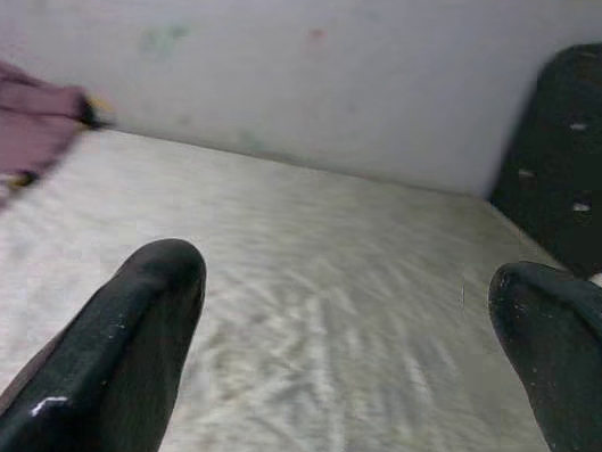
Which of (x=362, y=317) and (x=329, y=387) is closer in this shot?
(x=329, y=387)

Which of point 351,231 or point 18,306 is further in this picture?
point 351,231

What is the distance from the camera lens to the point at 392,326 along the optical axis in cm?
76.4

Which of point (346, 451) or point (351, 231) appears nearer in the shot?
point (346, 451)

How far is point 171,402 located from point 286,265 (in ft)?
2.539

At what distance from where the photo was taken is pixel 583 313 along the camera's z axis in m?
0.069

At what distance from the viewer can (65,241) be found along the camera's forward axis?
2.557 ft

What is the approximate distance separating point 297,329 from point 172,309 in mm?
634

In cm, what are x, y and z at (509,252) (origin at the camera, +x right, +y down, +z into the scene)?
(53.8, 6.8, 116.4)

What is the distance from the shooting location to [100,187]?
981 millimetres

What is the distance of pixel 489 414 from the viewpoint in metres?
0.624

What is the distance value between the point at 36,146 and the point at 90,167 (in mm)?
110

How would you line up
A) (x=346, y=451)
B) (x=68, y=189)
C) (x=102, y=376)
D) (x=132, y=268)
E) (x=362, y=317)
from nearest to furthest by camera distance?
(x=102, y=376)
(x=132, y=268)
(x=346, y=451)
(x=362, y=317)
(x=68, y=189)

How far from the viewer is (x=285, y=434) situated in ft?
1.718

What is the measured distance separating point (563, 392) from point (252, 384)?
0.548 metres

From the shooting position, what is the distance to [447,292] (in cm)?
91.1

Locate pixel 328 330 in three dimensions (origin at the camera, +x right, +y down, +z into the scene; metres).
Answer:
(0.043, 0.164, 0.714)

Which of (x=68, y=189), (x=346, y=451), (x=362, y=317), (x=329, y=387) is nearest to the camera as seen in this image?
(x=346, y=451)

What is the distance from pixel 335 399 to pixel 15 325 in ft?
1.362

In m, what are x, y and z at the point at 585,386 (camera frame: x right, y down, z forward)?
(0.044, 0.025, 0.068)

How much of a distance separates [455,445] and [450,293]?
1.281 ft

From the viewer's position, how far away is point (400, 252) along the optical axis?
1.021 metres

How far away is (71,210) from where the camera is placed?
87.3 cm
